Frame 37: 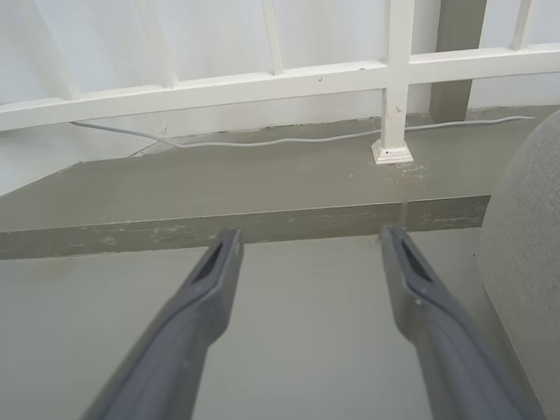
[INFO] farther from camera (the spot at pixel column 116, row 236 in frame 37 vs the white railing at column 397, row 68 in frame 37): spot at pixel column 116, row 236 in frame 37
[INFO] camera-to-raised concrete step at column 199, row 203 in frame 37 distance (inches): 26.6
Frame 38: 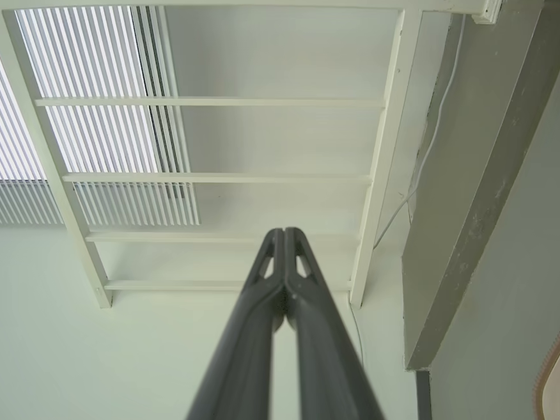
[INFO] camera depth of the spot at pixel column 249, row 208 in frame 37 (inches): 25.1
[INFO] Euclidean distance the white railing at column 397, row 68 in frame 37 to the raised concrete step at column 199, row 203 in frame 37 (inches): 16.9
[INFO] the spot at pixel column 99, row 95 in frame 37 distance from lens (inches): 26.0
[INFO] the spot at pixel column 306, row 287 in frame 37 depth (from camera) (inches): 22.4
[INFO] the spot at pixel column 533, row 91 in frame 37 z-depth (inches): 31.3
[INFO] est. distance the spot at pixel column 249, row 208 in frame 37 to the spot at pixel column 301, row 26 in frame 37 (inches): 17.5
